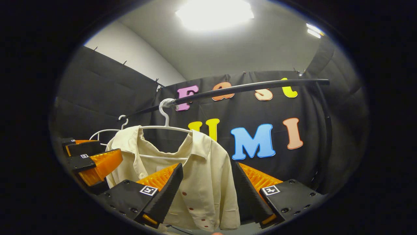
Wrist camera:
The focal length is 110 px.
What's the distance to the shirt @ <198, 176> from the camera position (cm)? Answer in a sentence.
The estimated depth of the shirt @ <198, 176> from the camera is 24.9 centimetres.
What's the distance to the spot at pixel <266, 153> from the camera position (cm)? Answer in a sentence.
The estimated depth of the spot at pixel <266, 153> from the camera is 64.9 centimetres.
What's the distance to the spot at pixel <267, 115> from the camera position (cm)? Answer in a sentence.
The estimated depth of the spot at pixel <267, 115> from the camera is 75.0 centimetres.
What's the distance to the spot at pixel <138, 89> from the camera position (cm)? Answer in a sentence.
The estimated depth of the spot at pixel <138, 89> from the camera is 93.1 centimetres.
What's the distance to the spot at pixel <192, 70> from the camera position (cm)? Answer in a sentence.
The estimated depth of the spot at pixel <192, 70> from the camera is 250.9 centimetres.
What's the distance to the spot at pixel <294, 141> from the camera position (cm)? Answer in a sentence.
The estimated depth of the spot at pixel <294, 141> from the camera is 60.3 centimetres.
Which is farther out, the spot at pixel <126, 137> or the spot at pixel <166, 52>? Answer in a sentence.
Seen from the camera, of the spot at pixel <126, 137> and the spot at pixel <166, 52> the further one is the spot at pixel <166, 52>.
